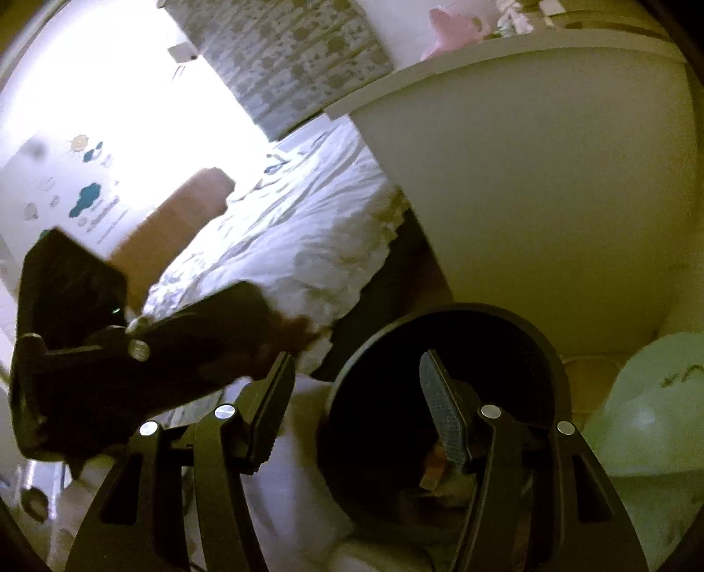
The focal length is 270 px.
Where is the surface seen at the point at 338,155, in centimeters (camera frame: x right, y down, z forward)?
(-8.3, -68.8, 122.9)

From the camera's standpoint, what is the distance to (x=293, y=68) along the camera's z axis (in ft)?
4.26

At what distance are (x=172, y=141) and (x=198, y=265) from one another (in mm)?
1572

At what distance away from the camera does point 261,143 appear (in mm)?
1964

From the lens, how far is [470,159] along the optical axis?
13.49 inches

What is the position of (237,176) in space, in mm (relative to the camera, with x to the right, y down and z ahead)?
(-1218, -1213, 2453)

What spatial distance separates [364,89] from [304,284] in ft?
1.48

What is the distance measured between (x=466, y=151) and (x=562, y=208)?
180mm

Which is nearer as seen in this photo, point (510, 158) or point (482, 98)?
point (482, 98)

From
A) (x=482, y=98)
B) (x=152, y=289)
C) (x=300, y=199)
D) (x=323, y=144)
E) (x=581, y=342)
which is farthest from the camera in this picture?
(x=152, y=289)

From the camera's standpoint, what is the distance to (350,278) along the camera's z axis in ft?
2.32

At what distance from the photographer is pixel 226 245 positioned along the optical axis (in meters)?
1.60

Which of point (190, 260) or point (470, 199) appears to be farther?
point (190, 260)

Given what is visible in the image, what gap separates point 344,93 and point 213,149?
5.264ft

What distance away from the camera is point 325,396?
0.35 m

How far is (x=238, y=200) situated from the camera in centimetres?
226.0

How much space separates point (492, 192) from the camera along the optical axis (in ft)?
1.21
